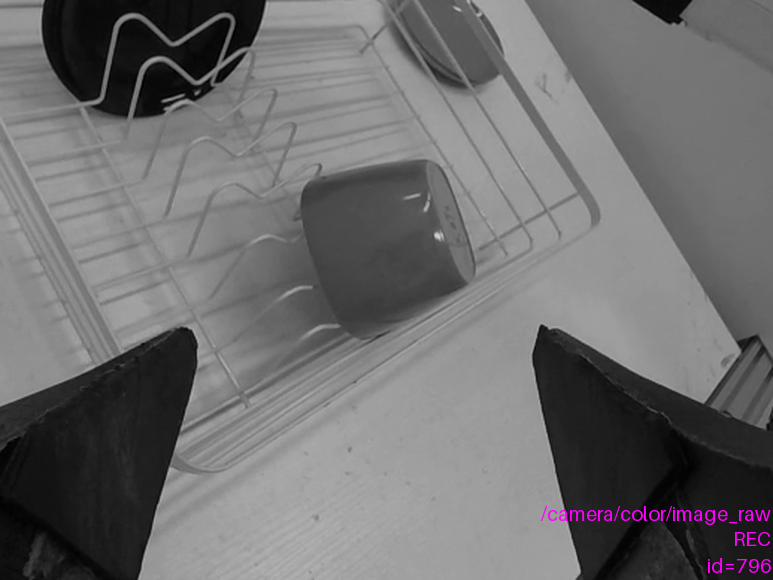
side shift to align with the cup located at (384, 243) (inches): right by 0.2
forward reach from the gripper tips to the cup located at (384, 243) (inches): 6.1
